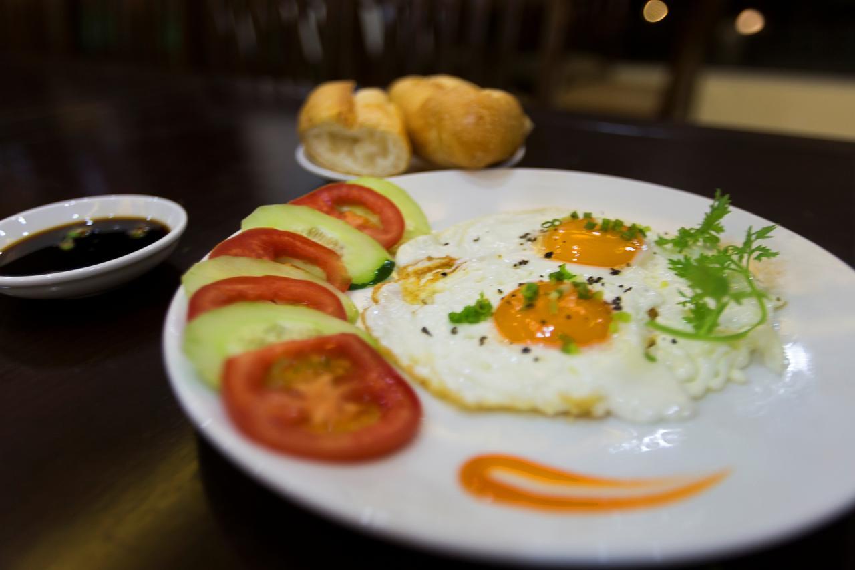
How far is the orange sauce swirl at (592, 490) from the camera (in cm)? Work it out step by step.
Opposite edges: (460, 466), (714, 485)
Real span ≈ 7.6 cm
Span in pixels = √((714 - 460)² + (485 - 466)²) = 255 px
Focal length ≈ 730 px
Depth = focal length · real span / span in pixels = 730 · 7.6 / 255 = 21.8 cm
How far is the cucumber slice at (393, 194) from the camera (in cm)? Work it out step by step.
Opposite edges: (348, 181), (430, 230)
Real span ≈ 4.6 cm
Span in pixels = √((430 - 348)² + (230 - 181)²) = 96 px
Depth = focal length · real span / span in pixels = 730 · 4.6 / 96 = 35.0 cm
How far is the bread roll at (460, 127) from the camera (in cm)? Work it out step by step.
Opposite edges: (405, 124), (532, 124)
Real span ≈ 7.1 cm
Span in pixels = 532 - 405 = 127 px
Depth = focal length · real span / span in pixels = 730 · 7.1 / 127 = 40.8 cm
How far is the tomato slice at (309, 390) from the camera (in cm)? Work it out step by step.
Opposite edges: (229, 417), (415, 391)
Real span ≈ 5.8 cm
Span in pixels = √((415 - 229)² + (417 - 391)²) = 188 px
Depth = focal length · real span / span in pixels = 730 · 5.8 / 188 = 22.5 cm
